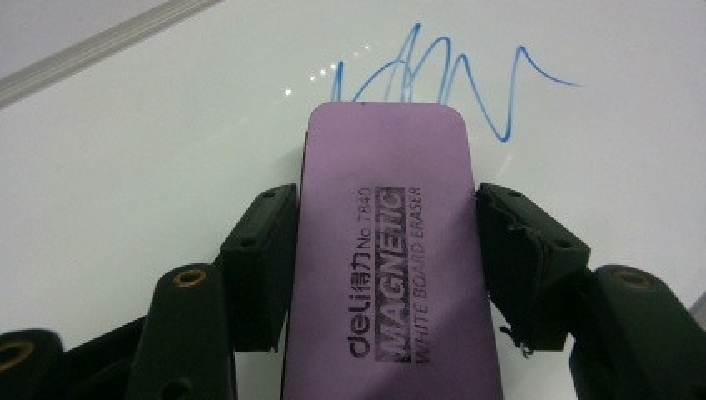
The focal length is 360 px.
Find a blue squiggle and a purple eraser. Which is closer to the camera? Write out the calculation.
Blue squiggle: at (410, 69), depth ≈ 16.5 cm
Purple eraser: at (390, 339), depth ≈ 7.7 cm
Compare the depths: 7.7 < 16.5
Closer to the camera: purple eraser
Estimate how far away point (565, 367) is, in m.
0.11
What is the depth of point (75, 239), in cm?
13.7
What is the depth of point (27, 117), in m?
0.16
